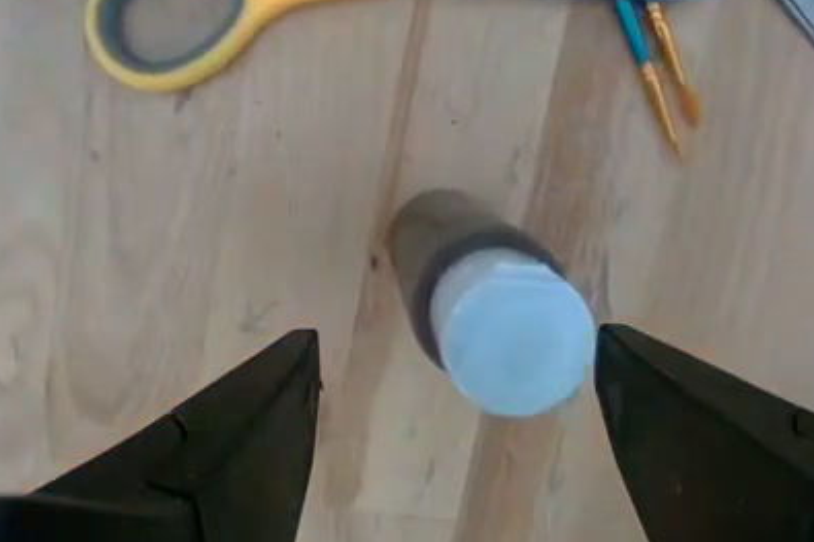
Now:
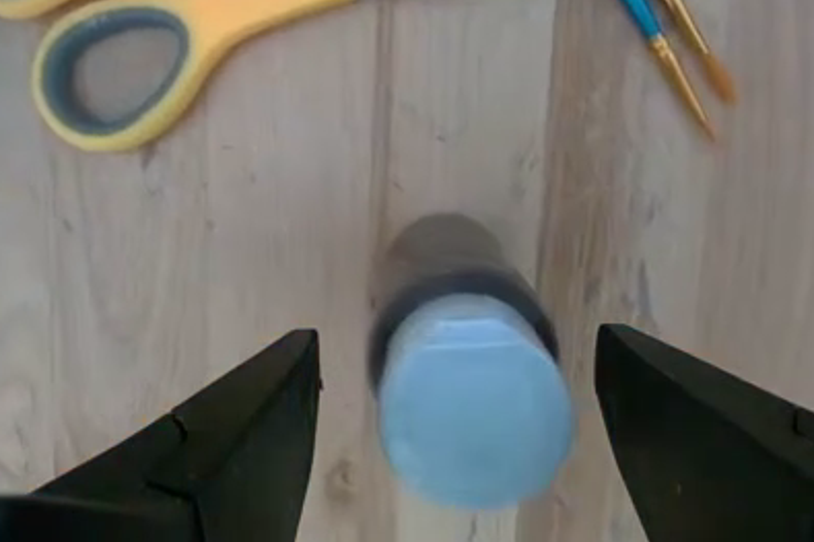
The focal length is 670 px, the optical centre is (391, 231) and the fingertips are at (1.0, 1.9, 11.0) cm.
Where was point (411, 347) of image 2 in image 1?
[476, 279]
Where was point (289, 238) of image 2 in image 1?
[304, 193]
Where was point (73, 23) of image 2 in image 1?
out of view
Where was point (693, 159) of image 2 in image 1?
[660, 170]
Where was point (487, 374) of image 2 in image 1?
[533, 309]
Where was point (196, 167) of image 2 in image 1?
[227, 118]
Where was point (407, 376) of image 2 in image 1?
[469, 302]
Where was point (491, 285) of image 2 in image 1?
[524, 244]
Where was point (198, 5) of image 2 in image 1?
out of view
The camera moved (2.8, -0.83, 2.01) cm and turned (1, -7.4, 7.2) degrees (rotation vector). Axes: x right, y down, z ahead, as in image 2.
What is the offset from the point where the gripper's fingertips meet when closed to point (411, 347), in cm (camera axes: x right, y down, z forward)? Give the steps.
In image 1: (476, 279)
Lens distortion: small
With the camera's turn undone = (476, 279) rotated by (-1, 7.4, -7.2) degrees = (572, 275)
Parallax in x = 572 − 411 = 161 px
Pixels from centre = 572 − 391 = 181 px
Depth = (focal length × move right − pixels from centre × move ahead) ÷ parallax = (670 × 2.8 − 181 × 2.01) ÷ 161 = (1876 − 363.81) ÷ 161 = 1512.19 ÷ 161 = 9.4 cm
Right of the camera = (x − centre x) × depth ÷ focal length = (411 − 391) × 9.4 ÷ 670 = 0.3 cm
Down from the camera = (y − centre y) × depth ÷ focal length = (347 − 231) × 9.4 ÷ 670 = 1.6 cm
Offset = (right, down, depth) − fingertips = (0.3, 1.6, 9.4) − (1.0, 1.9, 11.0) = (-0.7, -0.3, -1.6) cm
Would closing now pinch that exact spot? yes
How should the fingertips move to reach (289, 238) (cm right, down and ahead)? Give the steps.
In image 1: (304, 193)
Lens distortion: small
With the camera's turn undone = (304, 193) rotated by (-1, 7.4, -7.2) degrees = (388, 211)
Parallax in x = 388 − 289 = 99 px
Pixels from centre = 388 − 391 = -3 px
Depth = (focal length × move right − pixels from centre × move ahead) ÷ parallax = (670 × 2.8 − (-3) × 2.01) ÷ 99 = (1876 − (-6.03)) ÷ 99 = 1882.03 ÷ 99 = 19.0 cm
Right of the camera = (x − centre x) × depth ÷ focal length = (289 − 391) × 19.0 ÷ 670 = -2.9 cm
Down from the camera = (y − centre y) × depth ÷ focal length = (238 − 231) × 19.0 ÷ 670 = 0.2 cm
Offset = (right, down, depth) − fingertips = (-2.9, 0.2, 19.0) − (1.0, 1.9, 11.0) = (-3.9, -1.7, 8.0) cm
Would closing now pinch that exact spot? no
